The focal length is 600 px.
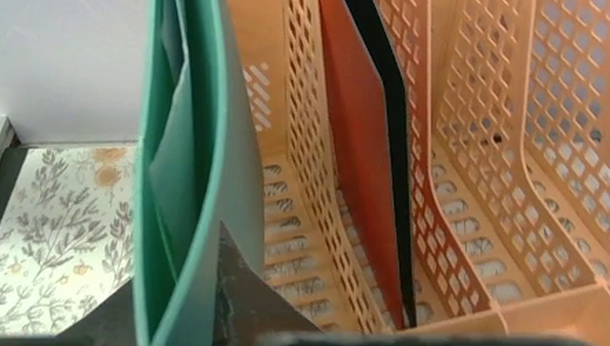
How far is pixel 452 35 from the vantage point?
57.8cm

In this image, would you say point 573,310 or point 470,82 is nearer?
point 573,310

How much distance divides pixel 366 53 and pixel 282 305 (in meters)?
0.217

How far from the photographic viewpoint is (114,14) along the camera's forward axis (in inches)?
23.17

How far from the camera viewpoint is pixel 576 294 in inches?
18.09

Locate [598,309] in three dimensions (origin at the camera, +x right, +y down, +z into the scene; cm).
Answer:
(20.6, 9.7, 46.9)

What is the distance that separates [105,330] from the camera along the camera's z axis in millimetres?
77

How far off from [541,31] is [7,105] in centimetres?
58.6

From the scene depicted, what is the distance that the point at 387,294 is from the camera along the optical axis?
462 mm

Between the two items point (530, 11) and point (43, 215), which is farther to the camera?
point (43, 215)

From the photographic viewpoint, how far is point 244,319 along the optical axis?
0.279 feet

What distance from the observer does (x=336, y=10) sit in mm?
342

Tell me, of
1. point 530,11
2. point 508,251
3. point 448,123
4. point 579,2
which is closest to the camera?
point 530,11

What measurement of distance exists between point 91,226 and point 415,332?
13.37 inches

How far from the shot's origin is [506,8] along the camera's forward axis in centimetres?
49.5

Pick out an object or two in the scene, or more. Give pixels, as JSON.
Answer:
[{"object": "red folder", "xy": [351, 98]}]

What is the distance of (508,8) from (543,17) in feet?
0.336

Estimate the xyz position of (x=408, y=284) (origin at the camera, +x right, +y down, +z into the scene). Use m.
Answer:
(0.066, 0.073, 0.412)
